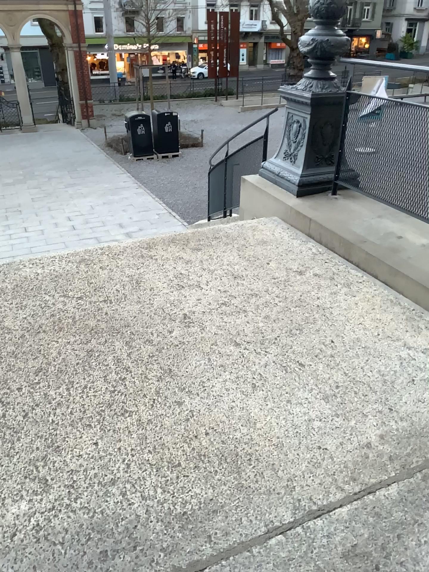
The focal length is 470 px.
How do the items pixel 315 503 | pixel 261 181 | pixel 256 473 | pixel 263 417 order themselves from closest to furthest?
pixel 315 503 < pixel 256 473 < pixel 263 417 < pixel 261 181

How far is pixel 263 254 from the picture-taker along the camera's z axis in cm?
330

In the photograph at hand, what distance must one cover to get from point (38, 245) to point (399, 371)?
2.89m

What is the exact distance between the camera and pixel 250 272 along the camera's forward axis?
306 cm

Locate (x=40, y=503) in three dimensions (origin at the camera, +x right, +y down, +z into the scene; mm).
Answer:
(-581, 747, 1586)

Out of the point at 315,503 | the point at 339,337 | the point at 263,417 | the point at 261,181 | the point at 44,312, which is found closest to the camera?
the point at 315,503

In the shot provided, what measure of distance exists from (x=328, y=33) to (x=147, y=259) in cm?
219

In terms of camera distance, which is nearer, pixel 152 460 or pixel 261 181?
pixel 152 460

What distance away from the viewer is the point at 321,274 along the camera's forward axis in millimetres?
3027

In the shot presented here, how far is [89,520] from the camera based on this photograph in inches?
60.0

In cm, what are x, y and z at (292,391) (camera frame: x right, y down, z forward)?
(35, 49, 207)

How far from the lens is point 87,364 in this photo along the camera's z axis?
2232 millimetres

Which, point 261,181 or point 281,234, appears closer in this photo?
point 281,234

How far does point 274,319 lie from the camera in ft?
8.44

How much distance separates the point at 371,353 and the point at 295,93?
2398 millimetres

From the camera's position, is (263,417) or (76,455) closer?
(76,455)

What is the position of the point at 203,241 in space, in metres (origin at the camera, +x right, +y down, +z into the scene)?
(-0.08, -0.28, 3.49)

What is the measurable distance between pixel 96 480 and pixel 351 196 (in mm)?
2999

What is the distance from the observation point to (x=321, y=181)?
3947 mm

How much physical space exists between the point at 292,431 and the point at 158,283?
1.38m

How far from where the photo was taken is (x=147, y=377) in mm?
2145

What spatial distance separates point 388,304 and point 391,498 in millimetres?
1304

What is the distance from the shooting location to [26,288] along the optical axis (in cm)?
288
